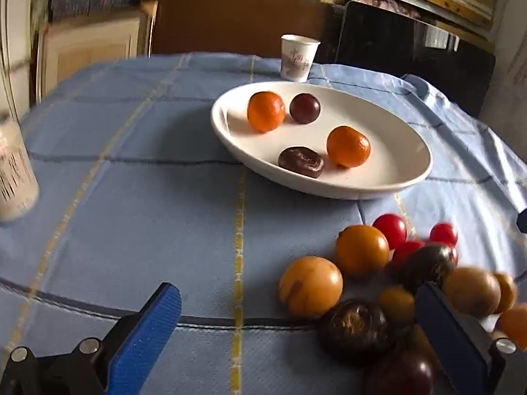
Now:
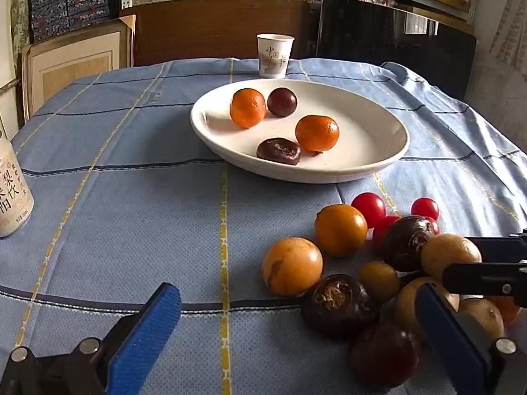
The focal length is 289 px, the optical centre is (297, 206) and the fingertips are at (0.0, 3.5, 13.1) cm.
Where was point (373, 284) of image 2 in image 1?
[391, 311]
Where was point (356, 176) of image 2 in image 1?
[378, 194]
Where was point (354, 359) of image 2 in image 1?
[368, 387]
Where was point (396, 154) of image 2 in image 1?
[421, 175]
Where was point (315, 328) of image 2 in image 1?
[331, 353]
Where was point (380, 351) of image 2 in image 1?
[395, 381]
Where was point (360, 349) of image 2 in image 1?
[374, 377]
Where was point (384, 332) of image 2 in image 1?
[401, 361]
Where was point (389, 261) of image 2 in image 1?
[409, 287]
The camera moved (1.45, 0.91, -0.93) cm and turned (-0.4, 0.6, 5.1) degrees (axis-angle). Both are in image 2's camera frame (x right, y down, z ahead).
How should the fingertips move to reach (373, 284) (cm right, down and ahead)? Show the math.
Same point in image 1: (391, 311)
Lens distortion: too large to triangulate
Depth ≈ 17.7 cm
Right of the camera ≈ 4.9 cm
Down from the camera ≈ 5.1 cm
From the fingertips = (right, down, depth) - fingertips = (4.9, 5.1, 17.7) - (0.0, 3.5, 13.1) = (4.9, 1.6, 4.6) cm
Between the fingers? no
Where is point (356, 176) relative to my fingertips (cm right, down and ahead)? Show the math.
Same point in image 1: (378, 194)
Lens distortion: too large to triangulate
Depth ≈ 25.2 cm
Right of the camera = (x - centre x) × depth / focal length = (356 - 297) × 25.2 / 289 = 5.1 cm
Down from the camera = (y - centre y) × depth / focal length = (176 - 206) × 25.2 / 289 = -2.6 cm
From the fingertips = (right, down, depth) - fingertips = (5.1, -2.6, 25.2) - (0.0, 3.5, 13.1) = (5.1, -6.1, 12.1) cm
Between the fingers? no
